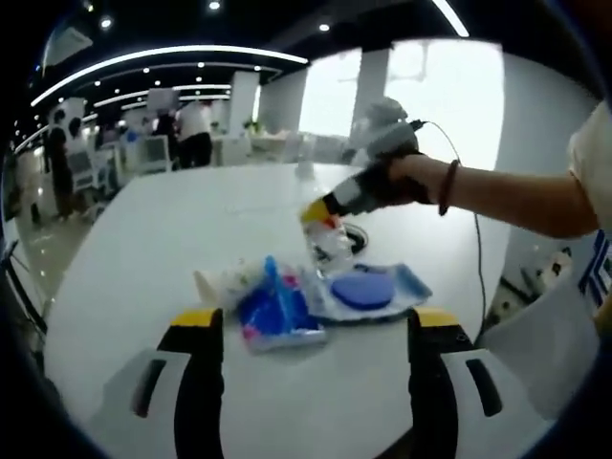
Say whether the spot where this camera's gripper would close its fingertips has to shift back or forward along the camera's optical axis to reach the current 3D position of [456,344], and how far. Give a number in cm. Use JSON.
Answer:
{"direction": "back", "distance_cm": 6.3}

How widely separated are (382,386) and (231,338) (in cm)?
19.2

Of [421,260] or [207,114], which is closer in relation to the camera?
[421,260]

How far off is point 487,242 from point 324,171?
2.911 feet

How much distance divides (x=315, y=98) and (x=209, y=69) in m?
3.145

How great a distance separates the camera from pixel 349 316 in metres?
0.259

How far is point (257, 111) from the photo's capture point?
18.420 feet

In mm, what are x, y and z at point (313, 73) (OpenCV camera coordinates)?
(-23, -3343, 3586)

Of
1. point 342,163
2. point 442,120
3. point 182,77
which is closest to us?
point 442,120

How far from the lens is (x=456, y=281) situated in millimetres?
359

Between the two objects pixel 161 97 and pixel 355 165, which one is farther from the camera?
pixel 161 97

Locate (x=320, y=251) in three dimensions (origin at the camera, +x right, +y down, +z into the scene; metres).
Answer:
(0.009, 0.037, 0.289)

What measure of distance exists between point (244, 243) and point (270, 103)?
6.112 meters

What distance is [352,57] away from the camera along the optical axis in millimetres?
2684

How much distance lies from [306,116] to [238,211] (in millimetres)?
4240

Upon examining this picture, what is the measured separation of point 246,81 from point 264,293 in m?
5.936

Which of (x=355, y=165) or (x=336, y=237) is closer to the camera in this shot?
(x=336, y=237)

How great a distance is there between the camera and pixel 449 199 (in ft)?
0.593

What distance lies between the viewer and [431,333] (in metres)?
0.075

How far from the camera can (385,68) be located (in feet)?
7.273

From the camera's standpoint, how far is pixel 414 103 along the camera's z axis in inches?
81.24

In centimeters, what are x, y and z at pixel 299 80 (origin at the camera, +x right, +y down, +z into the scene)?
(-34.6, -345.4, 399.7)

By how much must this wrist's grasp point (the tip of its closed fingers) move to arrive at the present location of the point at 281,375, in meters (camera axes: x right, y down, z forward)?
(-0.034, 0.118, 0.055)

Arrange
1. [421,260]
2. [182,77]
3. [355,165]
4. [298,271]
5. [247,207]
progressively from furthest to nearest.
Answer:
1. [182,77]
2. [355,165]
3. [247,207]
4. [421,260]
5. [298,271]

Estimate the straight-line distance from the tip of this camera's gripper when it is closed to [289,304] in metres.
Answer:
0.128

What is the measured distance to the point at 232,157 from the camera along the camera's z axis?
2.836 meters

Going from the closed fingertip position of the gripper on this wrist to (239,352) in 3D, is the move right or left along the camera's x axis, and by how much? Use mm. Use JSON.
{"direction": "left", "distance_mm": 86}
